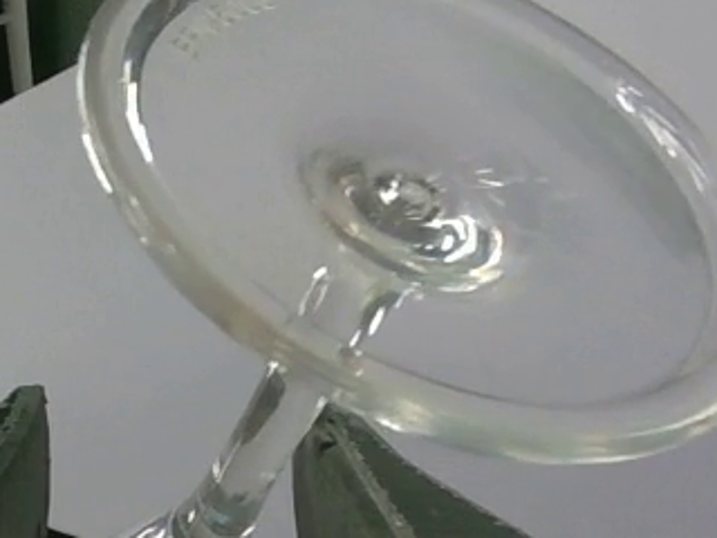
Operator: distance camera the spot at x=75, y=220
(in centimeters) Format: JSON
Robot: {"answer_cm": 77.8}
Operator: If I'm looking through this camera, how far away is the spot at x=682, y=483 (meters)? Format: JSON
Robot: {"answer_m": 0.827}
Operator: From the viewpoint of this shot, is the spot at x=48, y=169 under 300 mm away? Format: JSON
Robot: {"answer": false}
